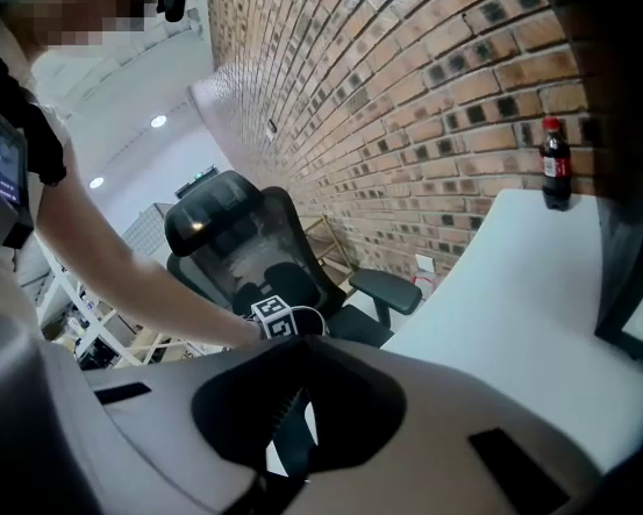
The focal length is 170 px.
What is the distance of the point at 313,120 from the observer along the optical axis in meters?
0.683

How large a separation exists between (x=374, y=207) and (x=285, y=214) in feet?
1.441

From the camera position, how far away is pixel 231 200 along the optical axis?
19.99 inches

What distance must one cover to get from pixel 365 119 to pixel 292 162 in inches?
31.84

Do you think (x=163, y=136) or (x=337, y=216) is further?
(x=163, y=136)

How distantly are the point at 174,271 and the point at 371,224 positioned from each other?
908 mm

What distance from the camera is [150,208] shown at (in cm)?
176.2

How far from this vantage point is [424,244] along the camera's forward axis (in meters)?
0.672

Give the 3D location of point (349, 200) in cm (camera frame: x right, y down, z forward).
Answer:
(15.6, -31.1, 93.0)

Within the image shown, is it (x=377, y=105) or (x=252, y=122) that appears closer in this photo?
(x=377, y=105)

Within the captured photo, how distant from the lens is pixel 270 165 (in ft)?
5.240

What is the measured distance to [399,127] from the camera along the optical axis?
1.390 ft

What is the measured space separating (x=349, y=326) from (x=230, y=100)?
2108mm

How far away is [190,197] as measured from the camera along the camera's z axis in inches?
18.18

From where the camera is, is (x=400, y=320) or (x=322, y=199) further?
(x=322, y=199)

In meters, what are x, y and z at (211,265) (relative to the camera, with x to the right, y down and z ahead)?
(-0.375, 0.031, 0.531)

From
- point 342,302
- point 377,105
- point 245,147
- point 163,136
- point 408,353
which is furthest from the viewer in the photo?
point 163,136

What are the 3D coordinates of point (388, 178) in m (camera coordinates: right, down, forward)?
(0.257, -0.293, 0.606)

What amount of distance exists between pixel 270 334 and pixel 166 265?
19.00 inches

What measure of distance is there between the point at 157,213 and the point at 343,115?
270.0 cm

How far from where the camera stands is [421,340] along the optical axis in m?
0.201

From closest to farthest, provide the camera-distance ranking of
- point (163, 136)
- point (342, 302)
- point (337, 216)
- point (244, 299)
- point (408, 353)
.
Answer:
point (408, 353), point (244, 299), point (342, 302), point (337, 216), point (163, 136)

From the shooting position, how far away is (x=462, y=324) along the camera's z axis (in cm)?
18.3
